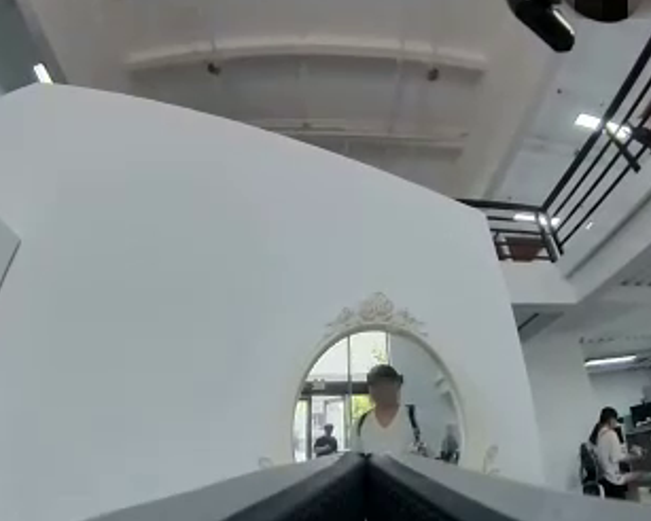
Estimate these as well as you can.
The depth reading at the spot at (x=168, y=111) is 5.3 ft.
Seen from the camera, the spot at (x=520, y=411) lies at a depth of 2.5 ft.
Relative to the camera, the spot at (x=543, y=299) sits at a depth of 8.8 ft.
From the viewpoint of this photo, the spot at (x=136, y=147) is 4.7 ft away.
